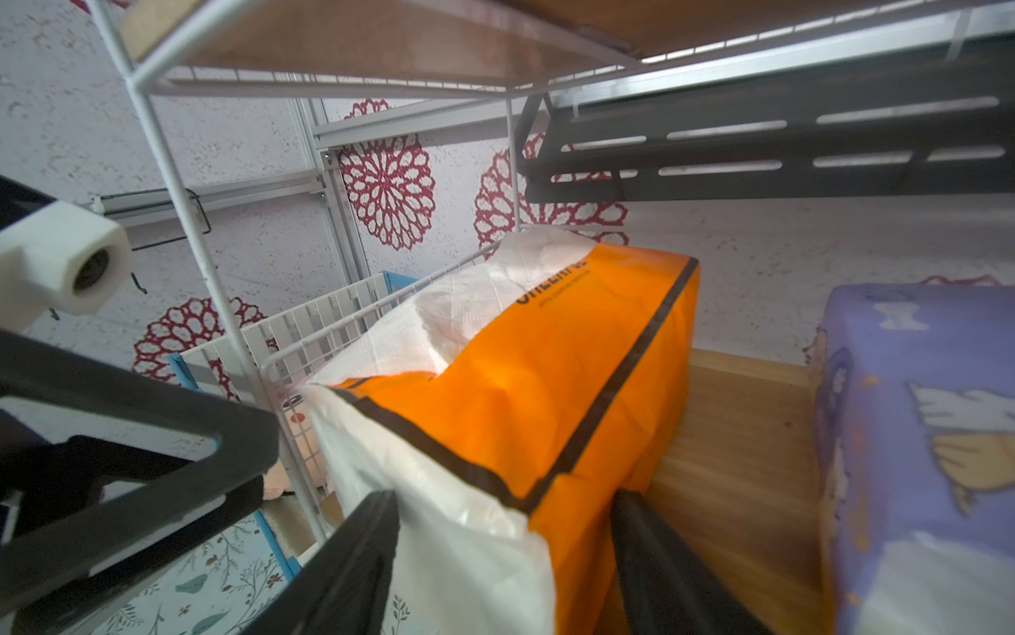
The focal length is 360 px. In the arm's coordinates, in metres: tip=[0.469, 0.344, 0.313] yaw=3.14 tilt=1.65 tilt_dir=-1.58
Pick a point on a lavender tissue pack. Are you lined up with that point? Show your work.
Lavender tissue pack: pixel (914, 347)
Going straight down, the gripper lands at: (505, 514)
Gap right in the picture ≈ 0.128 m
Gap up in the picture ≈ 0.029 m
Picture right, in the arm's axes = (cos(yaw), sin(yaw)) = (cos(3.14), sin(3.14)) = (-1.000, 0.002)
Picture up, in the arm's axes = (-sin(yaw), cos(yaw)) = (-0.002, -1.000)
Move = gap right * picture right + gap up * picture up = 0.128 * (-1.000, 0.002) + 0.029 * (-0.002, -1.000) = (-0.128, -0.029) m
Target = tip + move = (0.469, 0.344) + (-0.128, -0.029) = (0.341, 0.315) m
Distance to move = sqrt((-0.128)^2 + (-0.029)^2) = 0.131 m
Lined up (within 0.02 m)? 0.131 >= 0.02, so no
